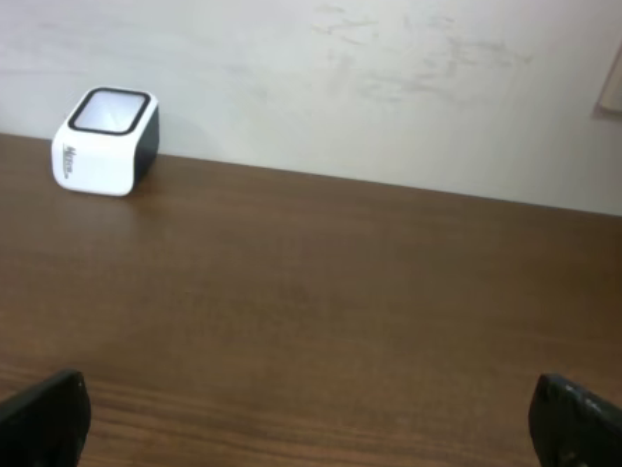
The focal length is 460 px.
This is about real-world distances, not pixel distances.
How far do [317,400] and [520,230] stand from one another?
14.81 inches

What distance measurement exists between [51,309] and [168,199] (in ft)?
0.662

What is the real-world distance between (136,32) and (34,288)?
349mm

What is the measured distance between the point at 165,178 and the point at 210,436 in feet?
1.209

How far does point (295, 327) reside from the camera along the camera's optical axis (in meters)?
0.360

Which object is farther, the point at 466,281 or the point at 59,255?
the point at 466,281

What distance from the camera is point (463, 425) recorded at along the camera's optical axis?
0.979ft

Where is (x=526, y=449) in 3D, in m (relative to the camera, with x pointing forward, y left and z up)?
(0.287, -0.136, -0.137)

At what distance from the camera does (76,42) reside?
1.837ft

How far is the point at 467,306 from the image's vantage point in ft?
1.341

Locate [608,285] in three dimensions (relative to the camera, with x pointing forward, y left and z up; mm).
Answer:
(470, -309, -54)

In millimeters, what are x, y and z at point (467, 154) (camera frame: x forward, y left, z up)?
(598, -206, 104)

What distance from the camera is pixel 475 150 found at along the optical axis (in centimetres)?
59.3

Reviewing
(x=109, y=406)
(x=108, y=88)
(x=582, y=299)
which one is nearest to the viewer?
(x=109, y=406)

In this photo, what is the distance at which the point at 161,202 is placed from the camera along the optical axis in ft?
1.664

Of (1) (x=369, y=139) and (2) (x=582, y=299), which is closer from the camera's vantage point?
(2) (x=582, y=299)

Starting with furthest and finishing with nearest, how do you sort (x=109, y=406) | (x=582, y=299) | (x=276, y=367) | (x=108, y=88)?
1. (x=108, y=88)
2. (x=582, y=299)
3. (x=276, y=367)
4. (x=109, y=406)

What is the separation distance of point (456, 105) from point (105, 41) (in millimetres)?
445

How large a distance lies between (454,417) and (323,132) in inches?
15.70

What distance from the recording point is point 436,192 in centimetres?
62.3

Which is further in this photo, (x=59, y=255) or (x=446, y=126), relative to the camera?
(x=446, y=126)

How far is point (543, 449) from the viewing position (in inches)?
3.58

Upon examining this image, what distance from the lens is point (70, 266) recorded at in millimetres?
390
